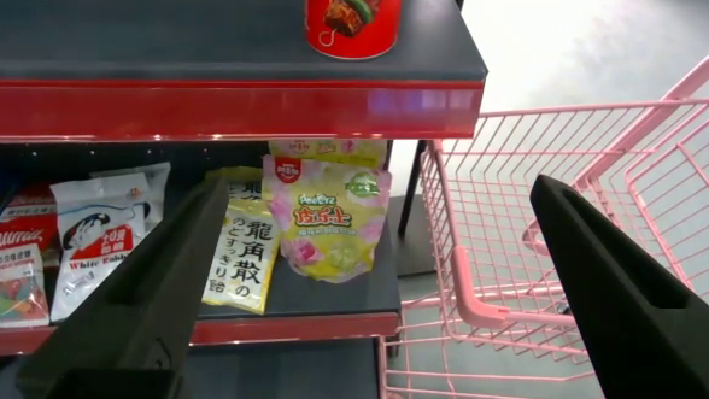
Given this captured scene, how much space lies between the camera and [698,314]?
78mm

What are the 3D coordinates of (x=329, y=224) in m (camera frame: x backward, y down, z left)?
(-0.548, 0.036, 0.035)

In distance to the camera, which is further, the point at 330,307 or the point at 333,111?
the point at 330,307

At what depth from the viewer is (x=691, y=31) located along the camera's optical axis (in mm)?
2402

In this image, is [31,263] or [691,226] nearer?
[31,263]

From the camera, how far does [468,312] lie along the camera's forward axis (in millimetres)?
395

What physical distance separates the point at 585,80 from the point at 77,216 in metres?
2.202

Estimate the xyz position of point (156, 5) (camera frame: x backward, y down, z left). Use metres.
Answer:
(-0.309, -0.154, 0.157)

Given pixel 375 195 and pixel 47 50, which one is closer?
pixel 47 50

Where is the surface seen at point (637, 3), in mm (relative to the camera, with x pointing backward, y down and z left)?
(-2600, -1276, -1831)

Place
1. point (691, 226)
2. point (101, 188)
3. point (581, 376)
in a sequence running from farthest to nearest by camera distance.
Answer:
point (691, 226), point (581, 376), point (101, 188)

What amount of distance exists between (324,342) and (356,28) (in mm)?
826

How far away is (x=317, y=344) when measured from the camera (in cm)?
94.1

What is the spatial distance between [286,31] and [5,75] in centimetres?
18.1

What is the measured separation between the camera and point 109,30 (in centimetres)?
27.8

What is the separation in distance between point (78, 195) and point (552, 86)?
201.0cm

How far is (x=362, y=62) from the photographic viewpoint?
0.270 metres

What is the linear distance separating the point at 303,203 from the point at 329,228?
53 millimetres

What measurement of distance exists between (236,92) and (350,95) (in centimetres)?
7.5

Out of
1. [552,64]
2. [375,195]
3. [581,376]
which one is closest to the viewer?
[375,195]

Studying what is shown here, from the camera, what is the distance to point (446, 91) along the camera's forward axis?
0.909ft

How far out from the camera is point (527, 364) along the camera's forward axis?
1068mm

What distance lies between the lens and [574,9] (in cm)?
248.0
